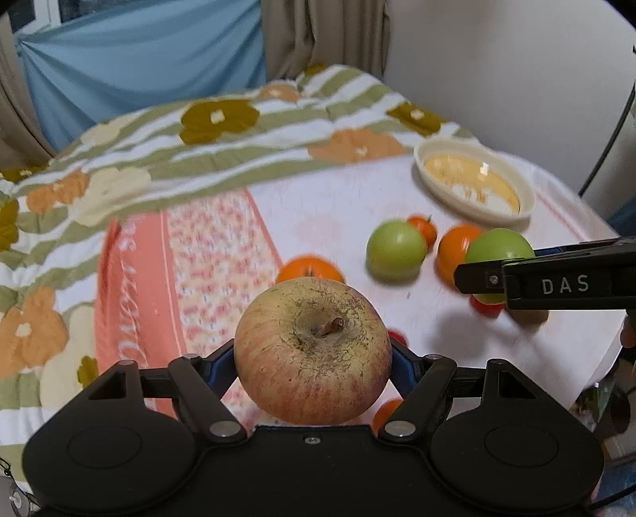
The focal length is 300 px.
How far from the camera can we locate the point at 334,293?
0.127 metres

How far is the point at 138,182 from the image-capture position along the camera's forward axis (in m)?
0.646

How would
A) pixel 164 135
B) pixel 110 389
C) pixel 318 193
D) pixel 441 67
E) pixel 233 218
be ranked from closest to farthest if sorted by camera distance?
pixel 110 389
pixel 233 218
pixel 318 193
pixel 164 135
pixel 441 67

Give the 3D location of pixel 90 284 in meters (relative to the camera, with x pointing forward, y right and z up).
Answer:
(0.502, -0.474, -0.017)

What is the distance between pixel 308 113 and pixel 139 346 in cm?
83.7

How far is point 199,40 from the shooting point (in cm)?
97.0

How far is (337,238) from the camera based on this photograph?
30.9 centimetres

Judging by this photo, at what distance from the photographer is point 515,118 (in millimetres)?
802

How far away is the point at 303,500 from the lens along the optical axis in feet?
0.136

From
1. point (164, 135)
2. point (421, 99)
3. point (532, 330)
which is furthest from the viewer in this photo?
point (421, 99)

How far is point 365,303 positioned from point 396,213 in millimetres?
237

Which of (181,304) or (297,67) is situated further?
(297,67)

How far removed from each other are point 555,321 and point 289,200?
0.343 meters

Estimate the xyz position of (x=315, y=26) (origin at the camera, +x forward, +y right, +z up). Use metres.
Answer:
(0.897, 0.012, 1.023)

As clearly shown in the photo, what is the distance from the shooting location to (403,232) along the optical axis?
0.252 metres

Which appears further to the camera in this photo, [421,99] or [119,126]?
[421,99]

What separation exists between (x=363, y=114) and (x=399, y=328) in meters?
0.826

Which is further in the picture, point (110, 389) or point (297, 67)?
point (297, 67)

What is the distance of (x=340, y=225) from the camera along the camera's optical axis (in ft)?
1.054

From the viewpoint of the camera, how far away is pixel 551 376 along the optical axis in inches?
8.20

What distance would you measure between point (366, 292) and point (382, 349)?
0.156 meters

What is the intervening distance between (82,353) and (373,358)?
538 millimetres

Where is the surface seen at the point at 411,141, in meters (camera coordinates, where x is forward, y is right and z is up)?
(0.794, 0.297, 0.405)
